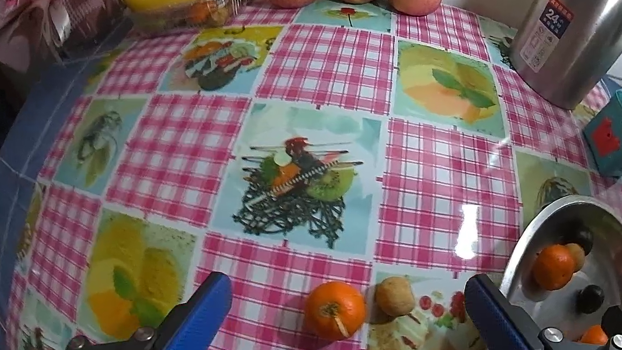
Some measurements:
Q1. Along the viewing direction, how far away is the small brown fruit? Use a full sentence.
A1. By my estimate, the small brown fruit is 15.9cm from the camera.

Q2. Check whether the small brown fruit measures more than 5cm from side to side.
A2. no

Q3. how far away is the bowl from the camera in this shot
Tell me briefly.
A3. Measured from the camera, the bowl is 16.5cm away.

